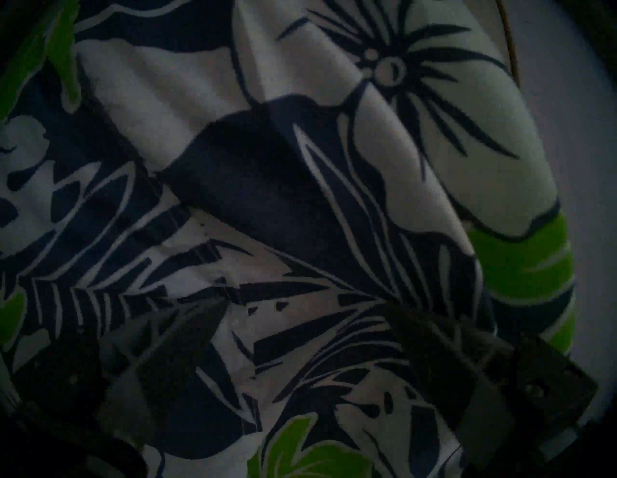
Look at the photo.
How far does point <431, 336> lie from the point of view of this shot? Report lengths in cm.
7.5 centimetres
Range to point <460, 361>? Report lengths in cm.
6.1 centimetres
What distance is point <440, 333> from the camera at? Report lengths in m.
0.072 metres
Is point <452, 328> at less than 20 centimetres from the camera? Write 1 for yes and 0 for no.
1
